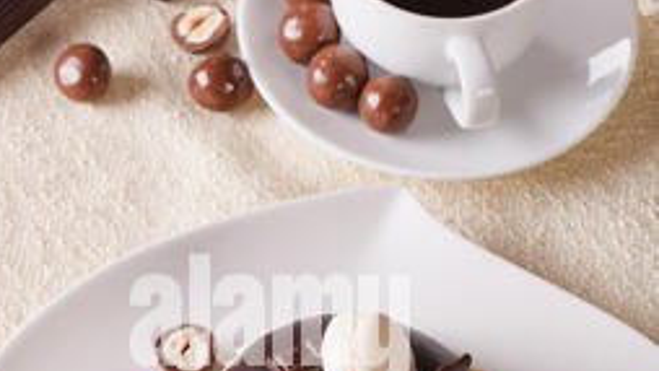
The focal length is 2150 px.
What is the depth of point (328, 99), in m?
0.642
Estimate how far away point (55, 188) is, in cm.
65.8
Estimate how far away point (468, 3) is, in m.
0.625
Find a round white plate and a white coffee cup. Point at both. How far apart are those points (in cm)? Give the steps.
Round white plate: at (530, 89), depth ≈ 64.8 cm
White coffee cup: at (437, 35), depth ≈ 61.4 cm
Gap in the image plane ≈ 3.3 cm
Depth gap = 64.8 - 61.4 = 3.4 cm
Distance = √(gap in the image plane² + depth gap²) = √(3.3² + 3.4²) = 4.7 cm
